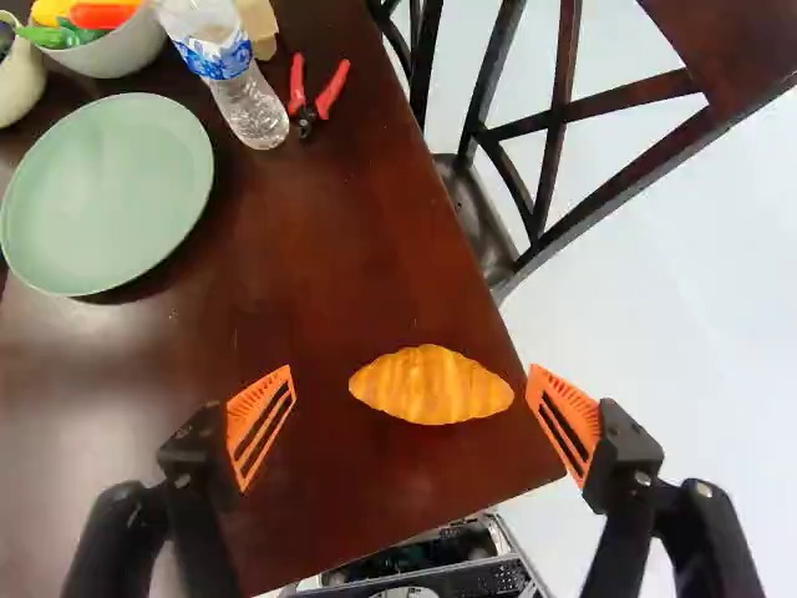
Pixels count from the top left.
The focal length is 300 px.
<question>With y measured upward from the image's bottom edge, which of the ridged golden croissant or the bottle @ (208, 36) comes first when sorting by y ascending?</question>
<answer>the ridged golden croissant</answer>
<question>After a pan to centre the green plate @ (108, 192) that goes twice as far as needed, on which side of centre does the green plate @ (108, 192) end up, left or right?</question>
<answer>right</answer>
<question>If the ridged golden croissant were in the middle of the frame, which direction, right or left, would the camera turn to put the bottle @ (208, 36) there instead?</question>
<answer>left</answer>
<question>To avoid crossing, the arm entering from the image's left edge should take which object, the ridged golden croissant or the bottle @ (208, 36)?</question>
<answer>the bottle</answer>
<question>For a loop over y counting up from 0 in top-left-origin pixel coordinates, which is reached first, the ridged golden croissant or the bottle @ (208, 36)?</question>
<answer>the bottle</answer>
